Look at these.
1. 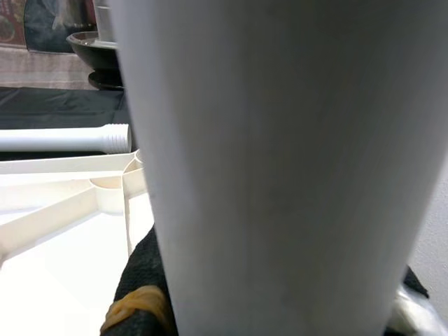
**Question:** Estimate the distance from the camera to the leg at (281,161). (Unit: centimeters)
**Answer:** 4.5 cm

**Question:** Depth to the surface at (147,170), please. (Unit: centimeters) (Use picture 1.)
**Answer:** 5.7 cm

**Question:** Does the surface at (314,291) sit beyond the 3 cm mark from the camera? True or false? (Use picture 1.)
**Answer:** True

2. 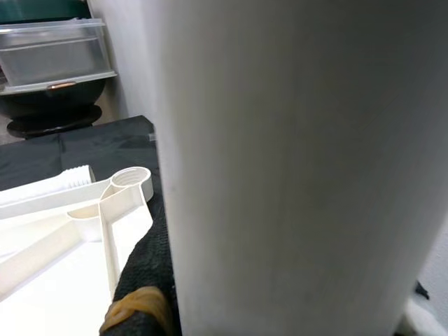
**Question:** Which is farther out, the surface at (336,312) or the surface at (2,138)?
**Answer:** The surface at (2,138)

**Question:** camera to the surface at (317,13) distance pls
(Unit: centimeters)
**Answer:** 3.7 cm

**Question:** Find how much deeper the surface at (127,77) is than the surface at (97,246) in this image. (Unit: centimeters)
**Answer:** 44.8 cm

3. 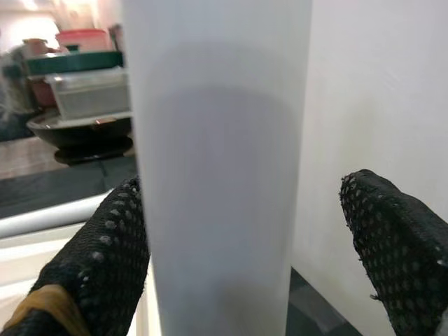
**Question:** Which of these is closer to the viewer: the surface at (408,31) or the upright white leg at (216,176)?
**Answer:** The upright white leg at (216,176)

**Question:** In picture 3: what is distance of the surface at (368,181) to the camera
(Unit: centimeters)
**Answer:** 8.5 cm

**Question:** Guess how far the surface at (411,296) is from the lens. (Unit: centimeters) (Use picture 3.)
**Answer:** 6.2 cm

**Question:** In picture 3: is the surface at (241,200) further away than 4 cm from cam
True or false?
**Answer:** True

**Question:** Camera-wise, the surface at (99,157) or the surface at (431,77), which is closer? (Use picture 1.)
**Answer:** The surface at (431,77)

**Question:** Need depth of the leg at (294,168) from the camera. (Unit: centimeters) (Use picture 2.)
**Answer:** 4.6 cm

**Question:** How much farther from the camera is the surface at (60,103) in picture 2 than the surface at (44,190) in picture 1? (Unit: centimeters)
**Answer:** 47.8 cm

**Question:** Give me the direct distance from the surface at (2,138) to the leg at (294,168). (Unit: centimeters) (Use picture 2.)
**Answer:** 111.4 cm

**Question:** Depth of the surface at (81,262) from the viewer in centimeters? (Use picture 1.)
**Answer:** 22.2 cm

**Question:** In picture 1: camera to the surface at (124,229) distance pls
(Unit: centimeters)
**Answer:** 25.2 cm

